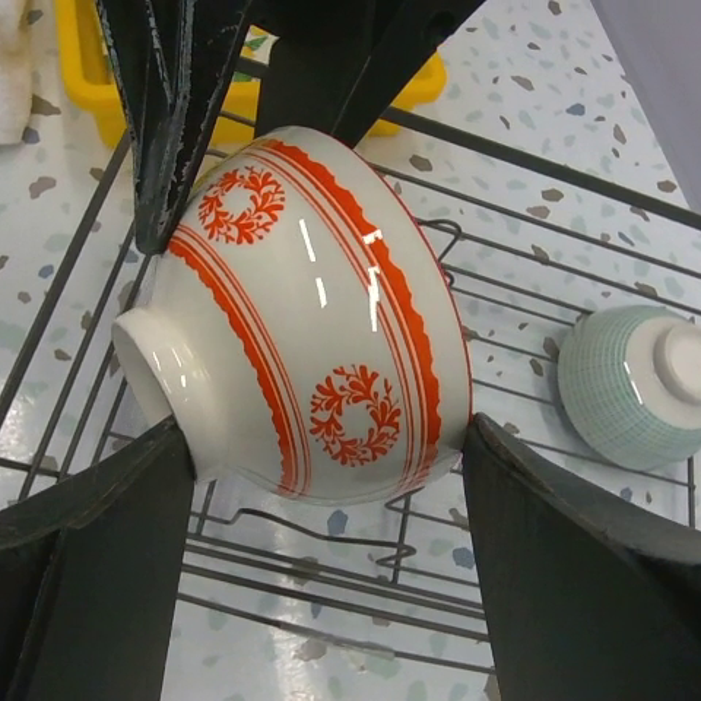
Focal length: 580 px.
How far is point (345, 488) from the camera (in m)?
0.142
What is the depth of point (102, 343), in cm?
34.3
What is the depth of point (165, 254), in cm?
14.4
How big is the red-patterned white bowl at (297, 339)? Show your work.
Real size ≈ 9.2 cm
Edges: (209, 174), (371, 498)
Apparent size = √((371 − 209)² + (498 − 174)²) = 362 px
